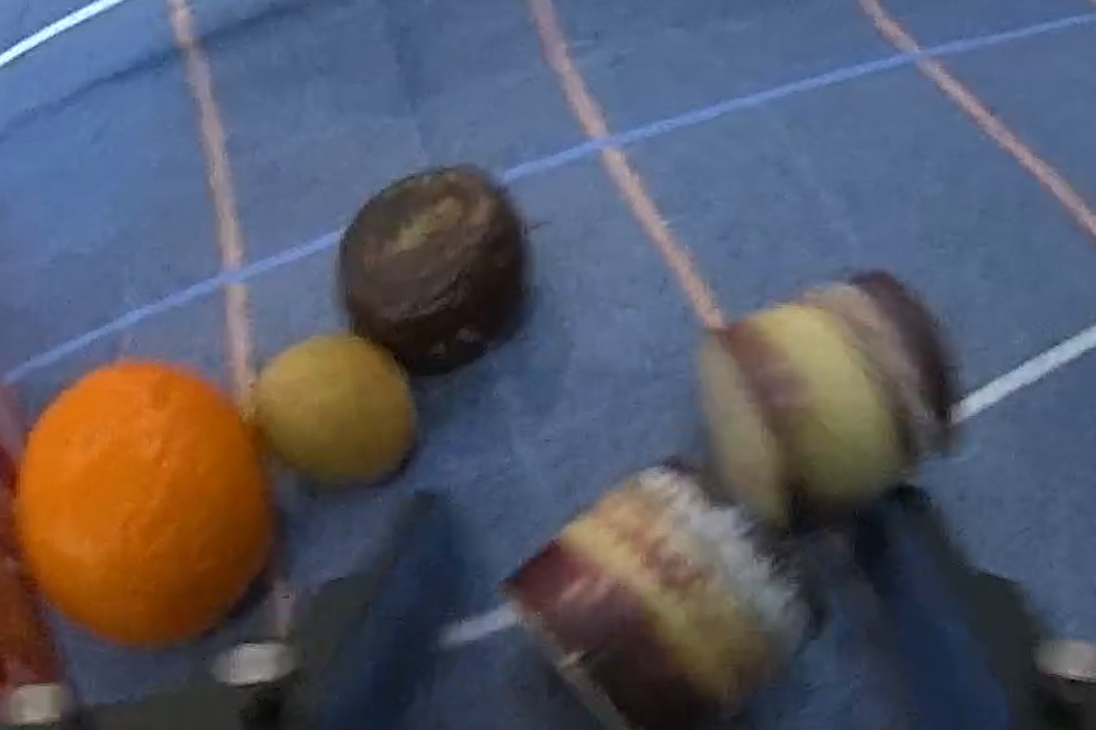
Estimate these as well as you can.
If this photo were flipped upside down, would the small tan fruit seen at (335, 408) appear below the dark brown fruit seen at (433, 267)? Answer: No
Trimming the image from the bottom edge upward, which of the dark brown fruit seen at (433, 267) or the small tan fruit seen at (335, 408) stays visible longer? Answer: The dark brown fruit
